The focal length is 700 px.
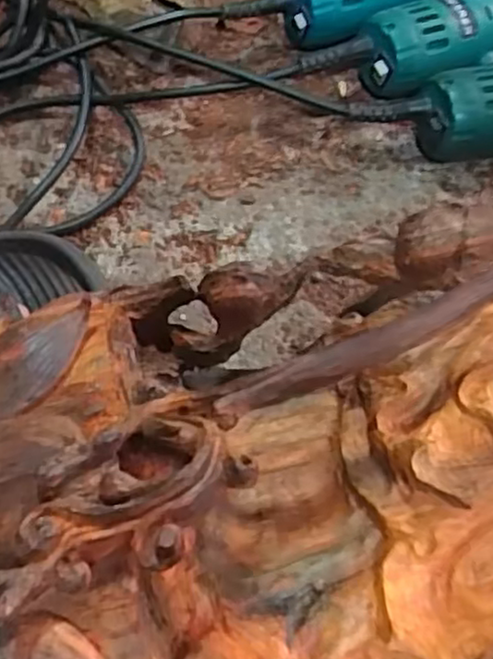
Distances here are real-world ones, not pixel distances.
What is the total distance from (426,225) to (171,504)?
0.505ft

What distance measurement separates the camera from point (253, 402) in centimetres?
16.8

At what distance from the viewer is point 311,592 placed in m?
0.183

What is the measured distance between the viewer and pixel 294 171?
1.424 ft

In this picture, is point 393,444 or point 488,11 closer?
point 393,444

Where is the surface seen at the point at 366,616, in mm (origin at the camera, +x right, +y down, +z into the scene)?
(29, 69, 178)

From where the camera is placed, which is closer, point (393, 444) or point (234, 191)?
point (393, 444)

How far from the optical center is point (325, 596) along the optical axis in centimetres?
18.1

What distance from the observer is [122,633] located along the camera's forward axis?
0.153 meters

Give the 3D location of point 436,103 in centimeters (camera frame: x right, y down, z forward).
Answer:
(11.0, -13.3, 40.7)

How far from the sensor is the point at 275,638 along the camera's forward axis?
6.90 inches

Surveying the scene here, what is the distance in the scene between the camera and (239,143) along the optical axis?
44.5 cm

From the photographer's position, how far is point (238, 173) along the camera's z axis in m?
0.434

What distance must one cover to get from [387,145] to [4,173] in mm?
245

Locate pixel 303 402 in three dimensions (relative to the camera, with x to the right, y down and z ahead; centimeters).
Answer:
(1.8, 2.3, 22.9)

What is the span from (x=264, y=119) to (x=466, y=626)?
34.9 centimetres

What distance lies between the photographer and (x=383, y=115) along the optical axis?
41.5 cm

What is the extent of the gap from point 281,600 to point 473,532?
5.1 cm

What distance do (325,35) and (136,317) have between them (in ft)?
0.890

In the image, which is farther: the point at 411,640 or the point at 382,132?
the point at 382,132

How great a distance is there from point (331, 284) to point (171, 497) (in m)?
0.270
